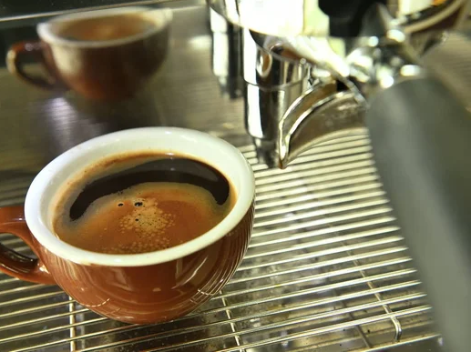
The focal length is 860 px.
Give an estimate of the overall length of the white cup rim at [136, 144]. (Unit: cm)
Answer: about 9.0 cm
